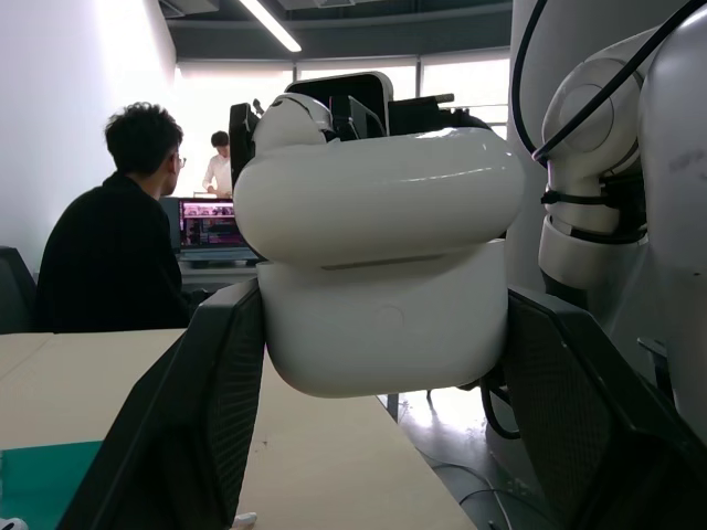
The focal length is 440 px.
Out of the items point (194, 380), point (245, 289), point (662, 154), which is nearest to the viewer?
point (194, 380)

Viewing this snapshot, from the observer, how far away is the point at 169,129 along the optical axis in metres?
1.015

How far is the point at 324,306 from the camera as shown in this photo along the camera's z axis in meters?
0.084

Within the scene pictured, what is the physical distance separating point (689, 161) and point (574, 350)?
7.97 inches

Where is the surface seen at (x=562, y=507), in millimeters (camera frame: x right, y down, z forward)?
(33, 38, 68)

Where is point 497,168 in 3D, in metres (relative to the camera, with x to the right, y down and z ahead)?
(0.024, -0.017, 0.073)

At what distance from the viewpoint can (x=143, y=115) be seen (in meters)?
1.009

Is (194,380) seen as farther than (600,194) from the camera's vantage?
No

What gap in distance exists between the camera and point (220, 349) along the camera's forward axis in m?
0.067

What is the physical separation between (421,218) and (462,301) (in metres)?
0.021

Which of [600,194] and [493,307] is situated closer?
[493,307]

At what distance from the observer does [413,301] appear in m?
0.083

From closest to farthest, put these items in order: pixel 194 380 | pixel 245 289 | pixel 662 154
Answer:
1. pixel 194 380
2. pixel 245 289
3. pixel 662 154

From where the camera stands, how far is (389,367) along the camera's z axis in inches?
3.28

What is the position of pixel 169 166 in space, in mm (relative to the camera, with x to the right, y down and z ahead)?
(-428, -237, 1014)

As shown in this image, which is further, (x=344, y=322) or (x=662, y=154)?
(x=662, y=154)

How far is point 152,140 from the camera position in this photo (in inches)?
39.57

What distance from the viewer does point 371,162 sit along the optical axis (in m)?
0.072

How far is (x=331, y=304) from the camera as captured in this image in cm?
8.3

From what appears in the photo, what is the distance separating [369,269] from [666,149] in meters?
0.221

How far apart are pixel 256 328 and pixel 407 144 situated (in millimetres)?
44

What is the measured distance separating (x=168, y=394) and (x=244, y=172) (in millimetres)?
37

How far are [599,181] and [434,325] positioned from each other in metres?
0.259
